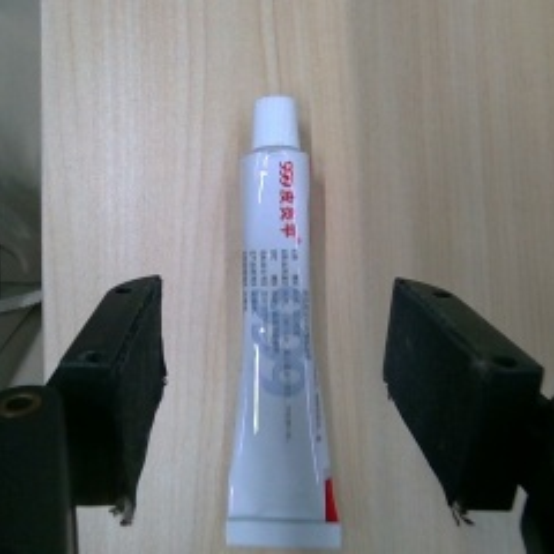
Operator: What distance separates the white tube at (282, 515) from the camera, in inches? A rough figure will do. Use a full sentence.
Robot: From the lens, the white tube at (282, 515) is about 6 inches away.
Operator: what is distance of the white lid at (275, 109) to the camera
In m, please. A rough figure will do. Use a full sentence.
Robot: The white lid at (275, 109) lies at roughly 0.15 metres from the camera.
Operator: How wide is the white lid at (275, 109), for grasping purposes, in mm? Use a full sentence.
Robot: In reality, the white lid at (275, 109) is 12 millimetres wide.
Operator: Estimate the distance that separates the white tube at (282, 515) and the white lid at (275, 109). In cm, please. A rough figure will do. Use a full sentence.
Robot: The direct distance between the white tube at (282, 515) and the white lid at (275, 109) works out to 12 centimetres.
